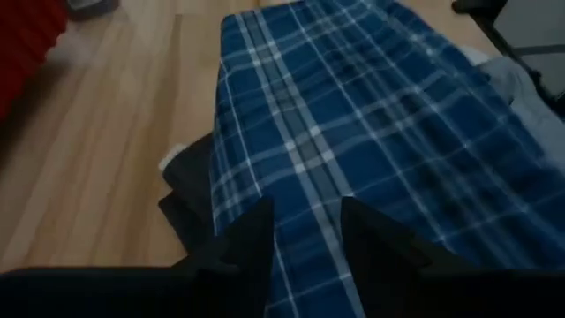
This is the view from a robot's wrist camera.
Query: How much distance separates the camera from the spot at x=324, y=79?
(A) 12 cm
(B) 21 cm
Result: B
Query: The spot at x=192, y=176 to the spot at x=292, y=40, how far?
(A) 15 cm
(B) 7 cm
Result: A
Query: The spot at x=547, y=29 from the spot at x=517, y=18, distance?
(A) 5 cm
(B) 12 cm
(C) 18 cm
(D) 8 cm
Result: C
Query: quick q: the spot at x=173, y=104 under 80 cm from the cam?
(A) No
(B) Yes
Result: B
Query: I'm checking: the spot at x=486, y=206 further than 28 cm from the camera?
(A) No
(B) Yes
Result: A
